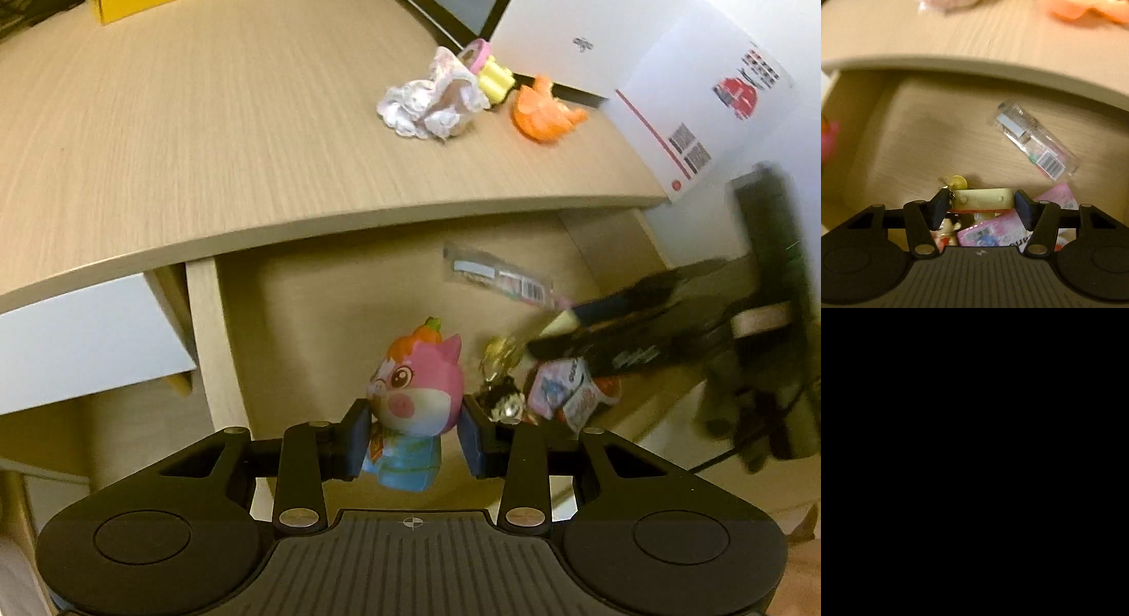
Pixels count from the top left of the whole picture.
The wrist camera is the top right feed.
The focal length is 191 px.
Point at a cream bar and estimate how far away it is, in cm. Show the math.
Location: (983, 198)
Opposite edges: (982, 189), (982, 213)
Apparent size = 213 - 189 = 24 px
Physical size ≈ 1.9 cm
Distance from the camera = focal length · physical size / apparent size = 191 · 1.9 / 24 = 15.1 cm
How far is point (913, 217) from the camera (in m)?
0.077
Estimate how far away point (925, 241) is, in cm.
6.1
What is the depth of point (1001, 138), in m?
0.226
